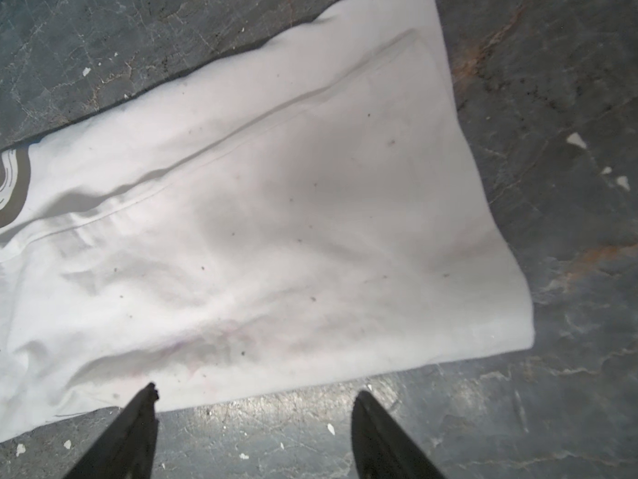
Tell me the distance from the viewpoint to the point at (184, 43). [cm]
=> 17.2cm
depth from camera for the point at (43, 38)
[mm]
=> 179mm
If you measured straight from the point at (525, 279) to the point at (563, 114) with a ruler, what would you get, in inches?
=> 2.8in
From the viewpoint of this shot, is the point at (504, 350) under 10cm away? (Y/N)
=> N
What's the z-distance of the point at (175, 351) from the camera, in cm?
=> 18.1cm
